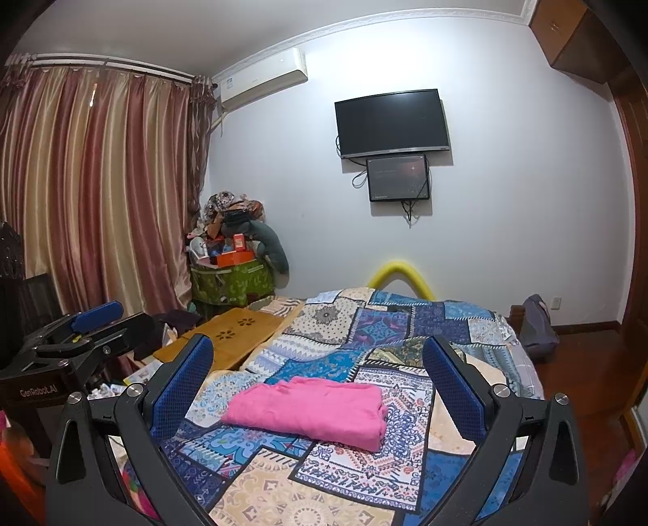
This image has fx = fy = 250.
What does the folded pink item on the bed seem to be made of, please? It seems to be made of soft fabric.
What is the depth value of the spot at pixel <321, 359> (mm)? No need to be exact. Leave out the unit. 670
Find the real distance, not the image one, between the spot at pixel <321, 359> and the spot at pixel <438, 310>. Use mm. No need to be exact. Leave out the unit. 480
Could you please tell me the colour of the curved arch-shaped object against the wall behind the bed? Yellow
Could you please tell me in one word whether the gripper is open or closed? Open
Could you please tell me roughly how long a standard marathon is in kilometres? About 42 kilometres
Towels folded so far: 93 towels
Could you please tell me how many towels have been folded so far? 93 towels
